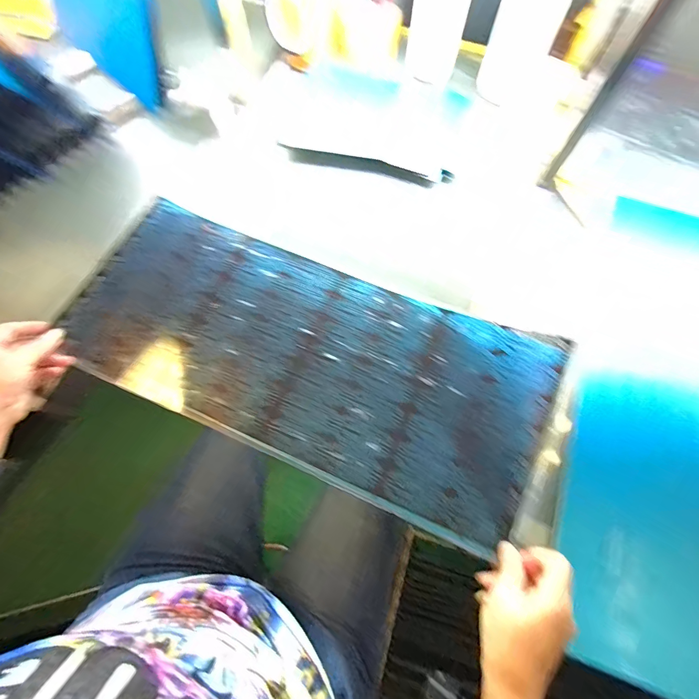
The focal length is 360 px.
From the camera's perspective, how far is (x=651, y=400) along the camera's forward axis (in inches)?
20.81

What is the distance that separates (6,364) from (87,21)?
1.886 ft

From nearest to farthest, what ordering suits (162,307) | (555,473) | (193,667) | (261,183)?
(193,667) → (555,473) → (162,307) → (261,183)

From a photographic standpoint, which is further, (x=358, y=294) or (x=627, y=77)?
(x=627, y=77)

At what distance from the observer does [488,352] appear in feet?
1.425

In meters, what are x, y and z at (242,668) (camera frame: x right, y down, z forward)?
(-0.089, 0.265, 0.298)

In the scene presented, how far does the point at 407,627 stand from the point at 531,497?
0.604 m

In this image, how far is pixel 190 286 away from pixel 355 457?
1.006 feet

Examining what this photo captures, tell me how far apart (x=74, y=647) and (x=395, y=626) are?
78.4cm

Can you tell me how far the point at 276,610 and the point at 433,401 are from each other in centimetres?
29.2

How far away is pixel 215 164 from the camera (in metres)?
0.584

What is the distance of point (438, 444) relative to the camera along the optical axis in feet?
1.362

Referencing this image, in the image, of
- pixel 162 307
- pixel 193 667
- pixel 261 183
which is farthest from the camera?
pixel 261 183

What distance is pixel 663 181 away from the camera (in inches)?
22.67

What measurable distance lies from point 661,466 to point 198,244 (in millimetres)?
733

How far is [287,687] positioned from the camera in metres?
0.313

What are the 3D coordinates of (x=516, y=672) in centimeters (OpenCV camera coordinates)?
(13.9, 26.8, 29.9)

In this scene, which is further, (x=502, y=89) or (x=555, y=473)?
(x=502, y=89)

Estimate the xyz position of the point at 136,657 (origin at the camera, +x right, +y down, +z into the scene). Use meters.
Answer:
(-0.118, 0.171, 0.199)

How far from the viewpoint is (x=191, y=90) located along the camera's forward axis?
1.879 feet

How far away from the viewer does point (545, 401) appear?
0.390 m

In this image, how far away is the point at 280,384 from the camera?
0.444m

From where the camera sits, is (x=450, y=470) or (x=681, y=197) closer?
(x=450, y=470)
